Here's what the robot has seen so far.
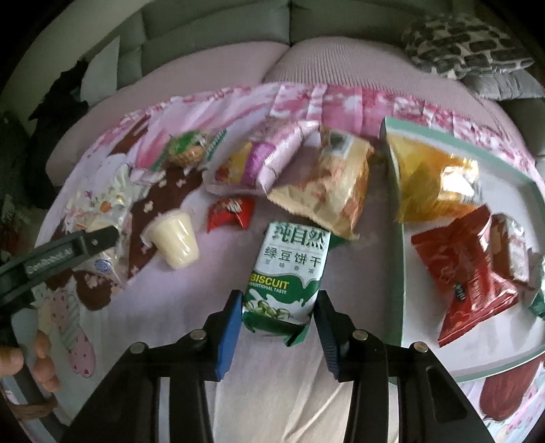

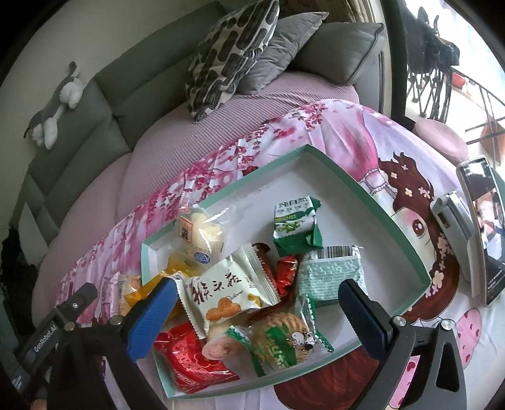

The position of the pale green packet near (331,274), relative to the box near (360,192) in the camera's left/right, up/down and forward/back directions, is 5cm to the left, 8cm down and 4cm back.
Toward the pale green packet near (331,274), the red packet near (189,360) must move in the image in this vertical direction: up.
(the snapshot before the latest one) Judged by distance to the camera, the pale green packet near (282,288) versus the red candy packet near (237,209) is closer.
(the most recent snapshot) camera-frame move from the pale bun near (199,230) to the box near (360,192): 18cm to the right, 4cm up and 2cm back
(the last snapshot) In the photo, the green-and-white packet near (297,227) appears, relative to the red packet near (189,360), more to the right.
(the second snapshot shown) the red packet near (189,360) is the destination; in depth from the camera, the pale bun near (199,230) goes closer
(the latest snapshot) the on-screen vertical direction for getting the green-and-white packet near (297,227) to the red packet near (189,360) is down
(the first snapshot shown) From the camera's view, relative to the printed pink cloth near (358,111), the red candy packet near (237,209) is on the left.
